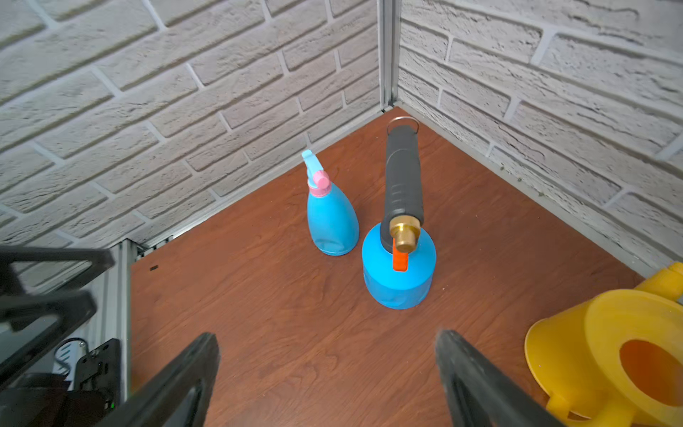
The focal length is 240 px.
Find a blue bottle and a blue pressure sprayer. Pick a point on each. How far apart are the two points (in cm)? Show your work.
Blue bottle: pixel (333, 221), depth ≈ 35.6 cm
Blue pressure sprayer: pixel (392, 280), depth ≈ 28.5 cm
Difference across the image ≈ 9.4 cm
Depth difference = 35.6 - 28.5 = 7.1 cm
Straight-line distance = √(difference across the image² + depth difference²) = √(9.4² + 7.1²) = 11.8 cm
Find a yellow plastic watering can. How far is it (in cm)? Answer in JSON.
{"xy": [605, 352], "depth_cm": 20.0}
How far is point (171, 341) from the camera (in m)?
0.40
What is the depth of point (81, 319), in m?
0.14
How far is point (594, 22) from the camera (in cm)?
27.7
